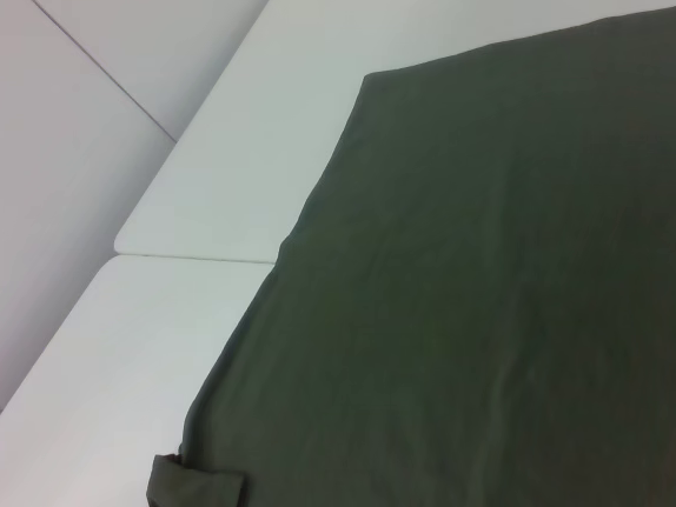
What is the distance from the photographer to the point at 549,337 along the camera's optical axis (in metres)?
0.434

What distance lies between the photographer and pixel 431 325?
1.618 feet

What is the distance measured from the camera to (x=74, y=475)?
621mm

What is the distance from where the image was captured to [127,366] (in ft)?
2.234

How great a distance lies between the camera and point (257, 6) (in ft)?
3.403

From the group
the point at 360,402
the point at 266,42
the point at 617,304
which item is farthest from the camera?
the point at 266,42

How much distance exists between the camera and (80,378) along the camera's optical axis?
0.716m

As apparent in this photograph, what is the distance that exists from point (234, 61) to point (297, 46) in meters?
0.125

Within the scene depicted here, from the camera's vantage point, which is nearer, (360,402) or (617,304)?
(617,304)

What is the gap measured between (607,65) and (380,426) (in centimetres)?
32.6

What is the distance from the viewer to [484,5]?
2.324ft

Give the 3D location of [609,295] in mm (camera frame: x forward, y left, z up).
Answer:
(429, -162, -25)

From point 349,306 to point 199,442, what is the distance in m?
0.156

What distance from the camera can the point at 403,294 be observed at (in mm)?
527

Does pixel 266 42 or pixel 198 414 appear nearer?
pixel 198 414

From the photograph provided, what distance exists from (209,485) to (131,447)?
11.8 centimetres

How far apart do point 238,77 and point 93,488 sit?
0.561 m

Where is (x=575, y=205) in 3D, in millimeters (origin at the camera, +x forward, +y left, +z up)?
(486, -160, 33)

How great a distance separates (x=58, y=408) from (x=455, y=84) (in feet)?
1.620

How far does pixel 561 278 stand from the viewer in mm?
455

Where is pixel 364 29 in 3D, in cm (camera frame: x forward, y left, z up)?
(82.4, -3.0, 25.6)

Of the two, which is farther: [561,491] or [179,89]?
[179,89]

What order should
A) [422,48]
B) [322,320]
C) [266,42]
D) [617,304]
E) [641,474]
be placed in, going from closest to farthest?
1. [641,474]
2. [617,304]
3. [322,320]
4. [422,48]
5. [266,42]
